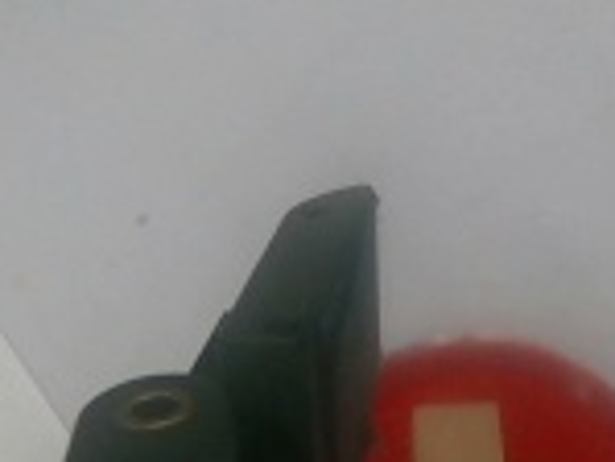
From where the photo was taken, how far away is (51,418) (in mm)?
198

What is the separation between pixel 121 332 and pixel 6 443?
0.104 ft

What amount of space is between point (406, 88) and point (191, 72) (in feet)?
0.19

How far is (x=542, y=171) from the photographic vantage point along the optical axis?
22.8cm

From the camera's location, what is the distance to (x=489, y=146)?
0.23 meters

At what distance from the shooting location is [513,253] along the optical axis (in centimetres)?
21.4

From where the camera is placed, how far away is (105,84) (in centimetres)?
25.2

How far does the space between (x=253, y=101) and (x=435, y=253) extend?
0.221 feet

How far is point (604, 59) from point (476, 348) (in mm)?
111

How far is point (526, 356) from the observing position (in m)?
0.18

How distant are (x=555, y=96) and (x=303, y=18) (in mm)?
76

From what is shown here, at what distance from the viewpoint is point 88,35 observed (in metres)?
0.26

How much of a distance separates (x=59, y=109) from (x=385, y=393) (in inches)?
4.77

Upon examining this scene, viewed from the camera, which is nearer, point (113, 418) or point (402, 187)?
point (113, 418)

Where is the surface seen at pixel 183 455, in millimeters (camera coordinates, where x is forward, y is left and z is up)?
(70, 9, -17)

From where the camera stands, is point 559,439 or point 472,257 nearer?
point 559,439

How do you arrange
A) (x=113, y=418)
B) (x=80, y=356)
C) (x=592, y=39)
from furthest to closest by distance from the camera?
(x=592, y=39)
(x=80, y=356)
(x=113, y=418)

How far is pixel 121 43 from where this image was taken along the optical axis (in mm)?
261

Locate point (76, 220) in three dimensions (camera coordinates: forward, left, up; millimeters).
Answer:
(227, 53, 2)

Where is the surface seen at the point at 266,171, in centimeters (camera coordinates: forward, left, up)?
(23.3, 0.9, 1.5)

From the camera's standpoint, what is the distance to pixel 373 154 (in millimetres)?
235

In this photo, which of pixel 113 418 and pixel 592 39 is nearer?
pixel 113 418

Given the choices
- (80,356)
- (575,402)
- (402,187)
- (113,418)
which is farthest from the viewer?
(402,187)
